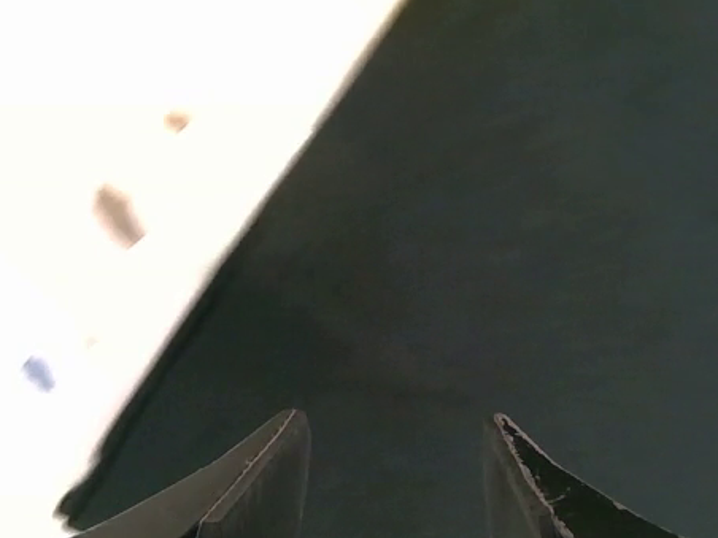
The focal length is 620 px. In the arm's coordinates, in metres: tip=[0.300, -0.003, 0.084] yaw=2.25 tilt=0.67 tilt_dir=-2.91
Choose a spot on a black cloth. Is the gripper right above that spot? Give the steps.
Black cloth: at (606, 205)
Where the gripper would land: (331, 342)
Error right in the image ≈ 0.110 m
Error up in the image ≈ 0.046 m
Image right, in the arm's axes = (cos(yaw), sin(yaw)) = (cos(2.25), sin(2.25)) = (-0.628, 0.778)
Image up, in the arm's axes = (-sin(yaw), cos(yaw)) = (-0.778, -0.628)
Move = error right × image right + error up × image up = 0.110 × (-0.628, 0.778) + 0.046 × (-0.778, -0.628) = (-0.105, 0.057) m
New position = tip + move = (0.300, -0.003) + (-0.105, 0.057) = (0.195, 0.054) m
Distance to move = √((-0.105)² + 0.057²) = 0.119 m
Lined up (within 0.02 m)? 0.119 ≥ 0.02, so no
